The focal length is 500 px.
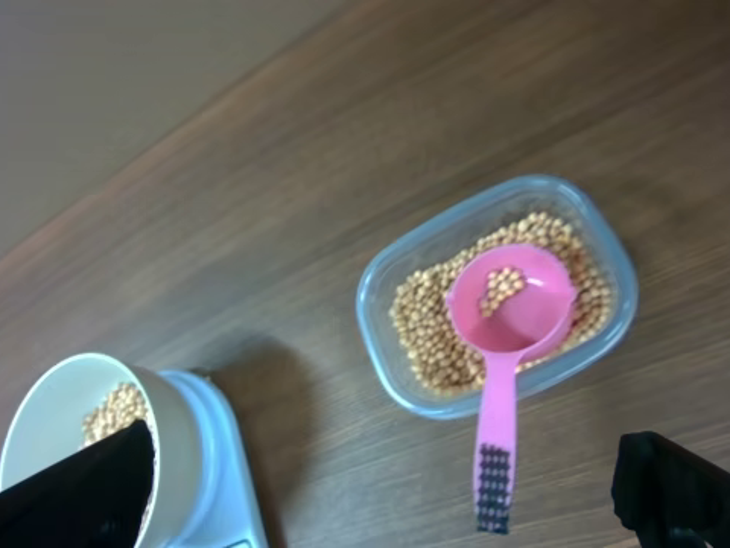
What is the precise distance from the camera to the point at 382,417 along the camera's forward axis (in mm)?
379

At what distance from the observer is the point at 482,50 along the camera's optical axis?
41.2 centimetres

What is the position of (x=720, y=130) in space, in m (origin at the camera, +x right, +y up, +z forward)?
(0.240, 0.097, 0.317)

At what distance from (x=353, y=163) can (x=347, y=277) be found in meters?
0.105

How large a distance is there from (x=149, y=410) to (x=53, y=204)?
385 millimetres

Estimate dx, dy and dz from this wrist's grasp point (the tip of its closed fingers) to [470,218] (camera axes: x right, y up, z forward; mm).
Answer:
(63, 70, 218)

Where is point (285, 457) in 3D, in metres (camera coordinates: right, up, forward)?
(-0.065, -0.150, 0.408)

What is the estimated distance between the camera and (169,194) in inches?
21.28

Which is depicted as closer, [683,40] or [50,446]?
[683,40]

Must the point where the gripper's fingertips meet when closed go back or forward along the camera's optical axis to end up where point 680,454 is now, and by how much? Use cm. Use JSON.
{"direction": "back", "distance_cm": 1.7}

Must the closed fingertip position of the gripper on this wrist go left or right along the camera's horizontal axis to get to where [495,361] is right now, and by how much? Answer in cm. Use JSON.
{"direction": "right", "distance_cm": 6.9}

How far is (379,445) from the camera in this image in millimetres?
375

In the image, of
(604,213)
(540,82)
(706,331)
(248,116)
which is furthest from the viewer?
(248,116)

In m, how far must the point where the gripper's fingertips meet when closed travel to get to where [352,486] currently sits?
0.311

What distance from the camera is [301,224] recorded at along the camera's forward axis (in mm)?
453

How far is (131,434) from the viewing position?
0.090m

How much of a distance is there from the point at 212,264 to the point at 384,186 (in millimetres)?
190

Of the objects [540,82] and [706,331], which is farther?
[540,82]

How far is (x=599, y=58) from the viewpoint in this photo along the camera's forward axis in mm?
365

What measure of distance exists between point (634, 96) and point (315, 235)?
276 millimetres

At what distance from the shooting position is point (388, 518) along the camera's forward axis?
35.9 centimetres

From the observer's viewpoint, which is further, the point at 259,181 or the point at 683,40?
the point at 259,181

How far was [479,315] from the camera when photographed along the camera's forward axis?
0.319 meters

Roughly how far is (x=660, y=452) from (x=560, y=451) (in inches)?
10.40

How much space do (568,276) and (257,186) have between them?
0.316 meters

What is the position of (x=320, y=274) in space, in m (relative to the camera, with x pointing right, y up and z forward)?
(-0.038, -0.001, 0.433)

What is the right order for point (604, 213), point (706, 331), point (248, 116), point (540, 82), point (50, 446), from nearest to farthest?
point (706, 331)
point (604, 213)
point (540, 82)
point (50, 446)
point (248, 116)
